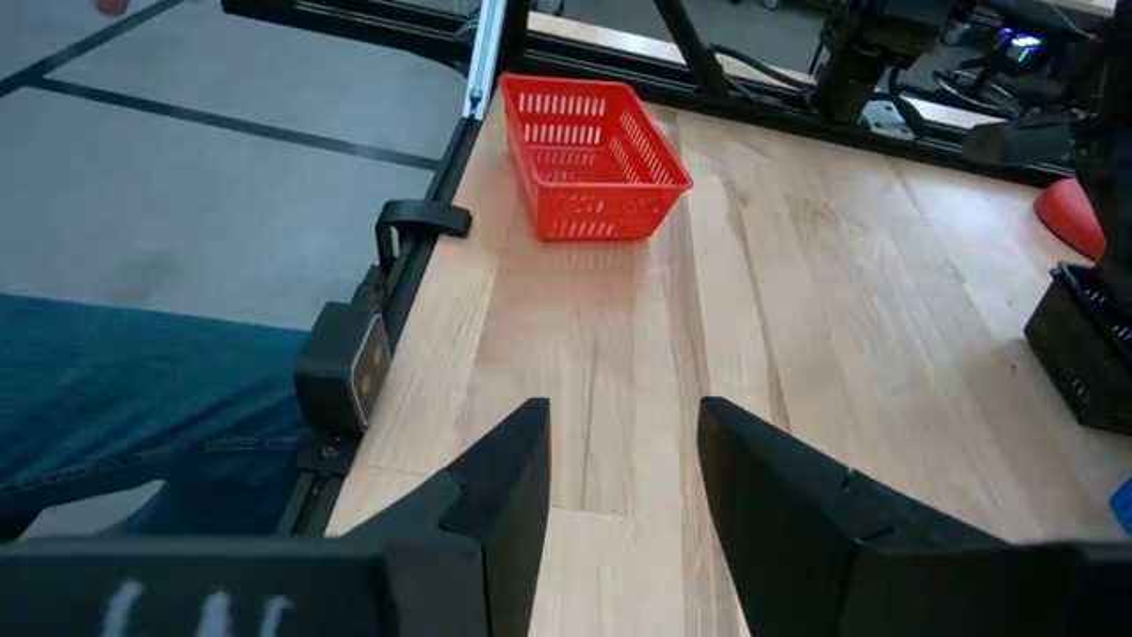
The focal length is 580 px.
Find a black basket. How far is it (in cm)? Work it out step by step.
Location: (1079, 328)
Edge pixels: (1078, 266), (1078, 420)
Apparent size = 420 - 266 = 154 px
True size ≈ 10.4 cm
Distance from the camera = focal length × true size / apparent size = 580 × 10.4 / 154 = 39.2 cm
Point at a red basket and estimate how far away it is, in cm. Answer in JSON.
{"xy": [579, 158], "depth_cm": 48.9}
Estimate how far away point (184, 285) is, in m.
1.30
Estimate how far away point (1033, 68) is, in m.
3.10
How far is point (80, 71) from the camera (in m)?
1.80
